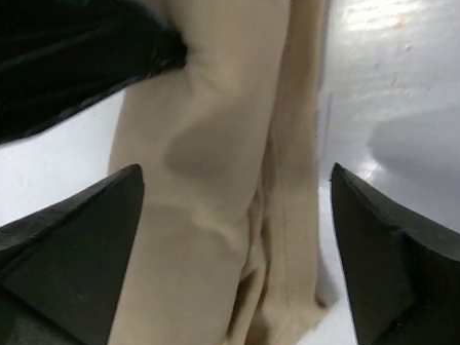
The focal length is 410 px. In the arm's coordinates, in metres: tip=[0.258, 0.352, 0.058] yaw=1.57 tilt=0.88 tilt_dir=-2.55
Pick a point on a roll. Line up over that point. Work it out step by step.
Roll: pixel (212, 130)
Where the gripper would land: (290, 153)
Error right in the image ~ -0.014 m
Error up in the image ~ 0.015 m
Image right, in the arm's axes = (cos(yaw), sin(yaw)) = (cos(1.57), sin(1.57)) = (0.001, 1.000)
Image up, in the arm's axes = (-sin(yaw), cos(yaw)) = (-1.000, 0.001)
Move = error right * image right + error up * image up = -0.014 * (0.001, 1.000) + 0.015 * (-1.000, 0.001) = (-0.015, -0.014) m
Target = tip + move = (0.258, 0.352) + (-0.015, -0.014) = (0.243, 0.338) m
Length of the move = sqrt((-0.015)**2 + (-0.014)**2) = 0.021 m
Lined up before the move (within 0.02 m)? 0.021 >= 0.02, so no
